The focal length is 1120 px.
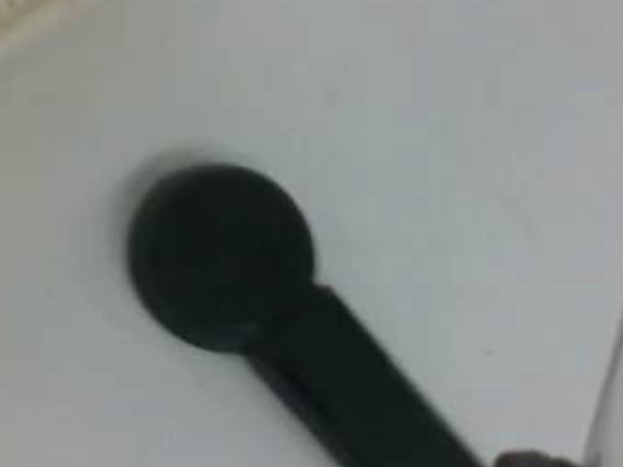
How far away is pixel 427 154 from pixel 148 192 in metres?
0.081

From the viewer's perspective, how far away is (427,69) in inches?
12.36

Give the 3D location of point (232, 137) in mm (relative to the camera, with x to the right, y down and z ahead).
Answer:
(-20, -24, 278)

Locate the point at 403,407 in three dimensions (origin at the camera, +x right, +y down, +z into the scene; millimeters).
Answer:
(22, 42, 271)

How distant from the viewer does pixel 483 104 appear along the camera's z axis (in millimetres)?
317

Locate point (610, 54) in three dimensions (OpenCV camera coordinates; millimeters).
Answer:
(86, -52, 338)

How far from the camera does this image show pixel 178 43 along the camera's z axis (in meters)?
0.281

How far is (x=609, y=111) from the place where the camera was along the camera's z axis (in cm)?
33.1

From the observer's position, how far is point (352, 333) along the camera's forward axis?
27.3cm

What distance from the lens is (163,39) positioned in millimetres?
280

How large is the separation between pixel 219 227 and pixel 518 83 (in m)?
0.107

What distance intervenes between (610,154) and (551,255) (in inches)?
1.52

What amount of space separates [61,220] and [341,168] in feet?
0.245

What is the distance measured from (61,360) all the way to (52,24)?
81 millimetres

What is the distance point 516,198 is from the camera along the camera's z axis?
12.26 inches

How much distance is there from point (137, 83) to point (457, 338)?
0.103m

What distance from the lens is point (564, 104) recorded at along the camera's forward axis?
1.072ft

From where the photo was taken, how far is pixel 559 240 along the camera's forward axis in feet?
1.022
